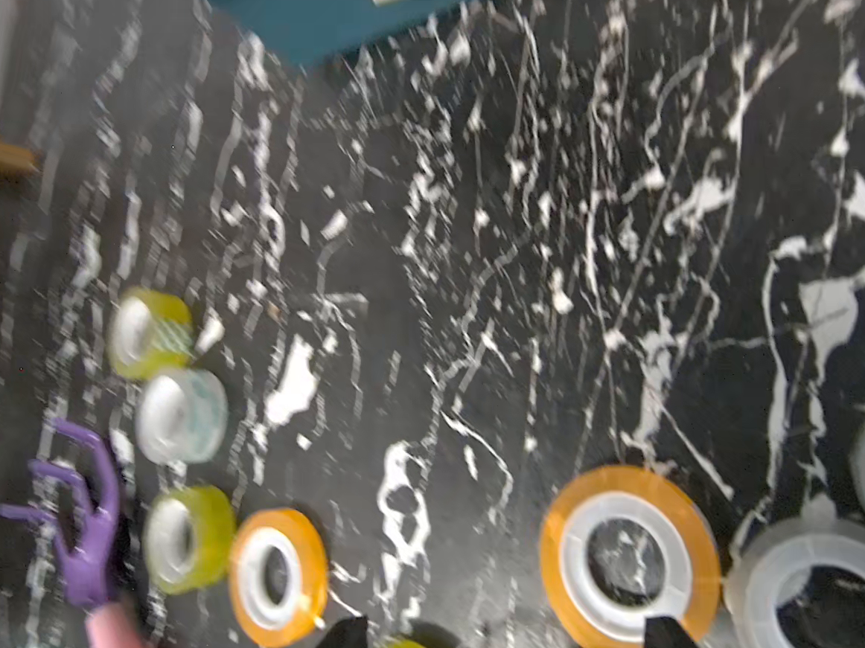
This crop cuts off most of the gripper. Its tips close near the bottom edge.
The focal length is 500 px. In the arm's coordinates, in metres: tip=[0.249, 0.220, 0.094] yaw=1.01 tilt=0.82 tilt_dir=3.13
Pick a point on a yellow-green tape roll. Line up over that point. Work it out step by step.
Yellow-green tape roll: pixel (187, 539)
Spot straight below the gripper: (625, 577)
Gap right in the image ≈ -0.216 m
Gap up in the image ≈ -0.002 m
Image right, in the arm's axes = (cos(yaw), sin(yaw)) = (cos(1.01), sin(1.01)) = (0.532, 0.847)
Image up, in the arm's axes = (-sin(yaw), cos(yaw)) = (-0.847, 0.532)
Move = gap right · image right + gap up · image up = -0.216 · (0.532, 0.847) + (-0.002) · (-0.847, 0.532) = (-0.113, -0.184) m
Goal = tip + move = (0.249, 0.220) + (-0.113, -0.184) = (0.136, 0.036) m
Distance to move = √((-0.113)² + (-0.184)²) = 0.216 m
Lined up to begin with (within 0.02 m)? 0.216 ≥ 0.02, so no
